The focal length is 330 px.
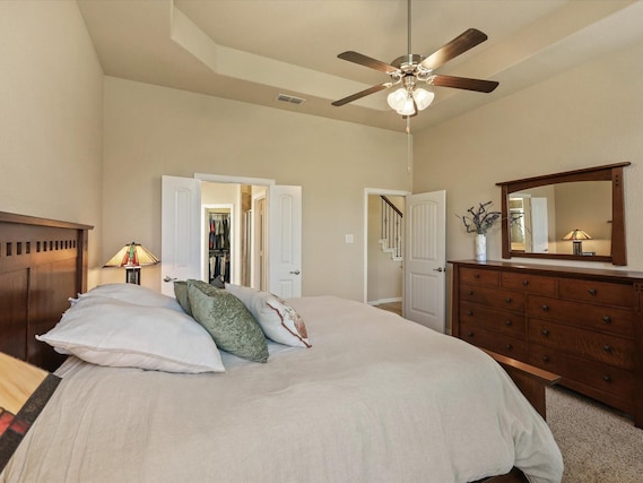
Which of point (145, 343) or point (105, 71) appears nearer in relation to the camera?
point (145, 343)

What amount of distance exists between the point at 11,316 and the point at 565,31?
12.7 ft

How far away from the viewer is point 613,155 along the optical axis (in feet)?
9.05

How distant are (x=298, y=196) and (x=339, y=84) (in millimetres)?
1396

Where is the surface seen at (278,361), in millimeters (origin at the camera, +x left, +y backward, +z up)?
(185, -1447, -523)

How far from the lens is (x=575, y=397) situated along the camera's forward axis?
2591mm

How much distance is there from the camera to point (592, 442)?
79.4 inches

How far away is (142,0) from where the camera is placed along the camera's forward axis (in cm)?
229

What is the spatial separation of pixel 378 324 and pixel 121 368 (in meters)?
1.30

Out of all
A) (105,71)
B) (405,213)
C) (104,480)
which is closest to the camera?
(104,480)

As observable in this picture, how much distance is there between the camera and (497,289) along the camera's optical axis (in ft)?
10.5

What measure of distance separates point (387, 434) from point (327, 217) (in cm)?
352

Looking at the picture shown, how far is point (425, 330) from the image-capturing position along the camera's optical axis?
1840 mm

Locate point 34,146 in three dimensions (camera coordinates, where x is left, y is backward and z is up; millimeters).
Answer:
(1290, -1531, 428)

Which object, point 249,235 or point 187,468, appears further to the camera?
point 249,235

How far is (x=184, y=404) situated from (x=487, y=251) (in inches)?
149

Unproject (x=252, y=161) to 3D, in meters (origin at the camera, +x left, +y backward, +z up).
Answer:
(0.83, -4.03, 0.97)

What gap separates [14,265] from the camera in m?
1.18

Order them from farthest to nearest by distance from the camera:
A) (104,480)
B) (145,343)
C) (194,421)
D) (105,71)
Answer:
1. (105,71)
2. (145,343)
3. (194,421)
4. (104,480)

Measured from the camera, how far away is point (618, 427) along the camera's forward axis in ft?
7.16

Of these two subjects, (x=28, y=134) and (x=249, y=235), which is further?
(x=249, y=235)

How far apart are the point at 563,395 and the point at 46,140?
3.90 metres

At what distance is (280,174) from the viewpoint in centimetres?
419
